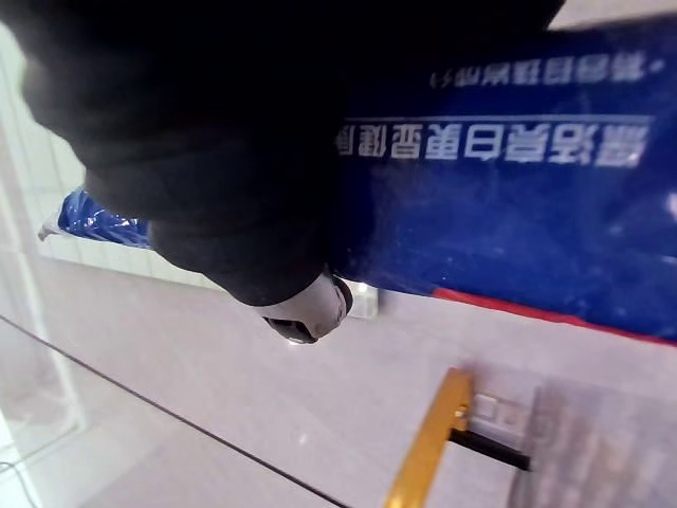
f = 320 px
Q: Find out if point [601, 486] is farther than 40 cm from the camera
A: No.
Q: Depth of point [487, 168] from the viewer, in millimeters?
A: 61 mm.
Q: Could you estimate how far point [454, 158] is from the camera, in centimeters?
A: 6.4 cm.
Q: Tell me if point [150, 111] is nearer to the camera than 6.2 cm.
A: Yes.
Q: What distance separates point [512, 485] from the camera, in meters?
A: 0.203 m.
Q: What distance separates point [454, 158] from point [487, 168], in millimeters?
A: 7 mm.
